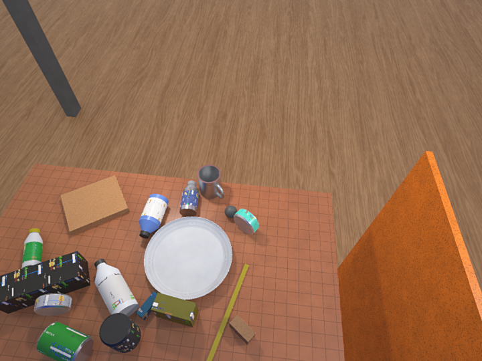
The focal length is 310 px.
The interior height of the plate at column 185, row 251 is 0.9 inches.
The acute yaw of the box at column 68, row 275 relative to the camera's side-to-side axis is 22°.
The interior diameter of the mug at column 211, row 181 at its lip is 2.7 inches.
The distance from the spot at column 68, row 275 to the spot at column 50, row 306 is 3.2 inches.
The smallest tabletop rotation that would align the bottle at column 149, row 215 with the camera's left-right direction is 80°.
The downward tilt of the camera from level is 54°.
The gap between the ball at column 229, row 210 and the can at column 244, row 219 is 0.3 inches.
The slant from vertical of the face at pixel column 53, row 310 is 0°.
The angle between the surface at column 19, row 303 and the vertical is 0°.
